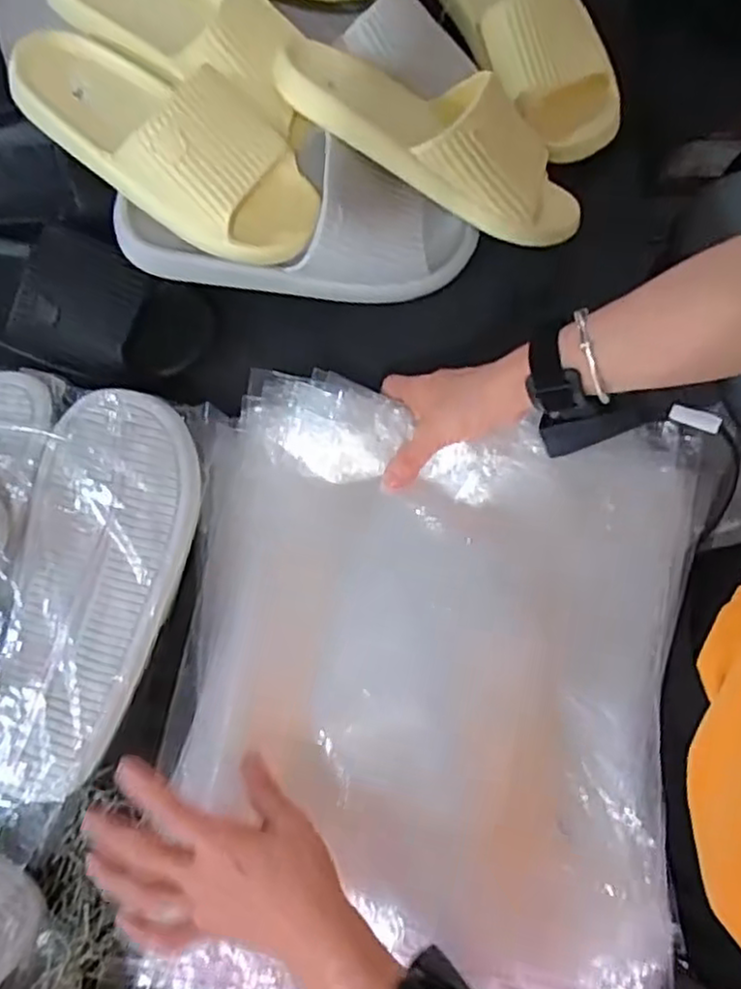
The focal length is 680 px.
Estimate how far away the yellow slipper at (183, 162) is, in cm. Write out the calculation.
Edge pixels: (32, 33), (305, 251)
Actual span across the view ~ 27.0 cm
Span in the image = sqrt((305 - 32)**2 + (251 - 33)**2) = 349 px
Distance = focal length * actual span / span in the image = 680 * 27.0 / 349 = 52.6 cm
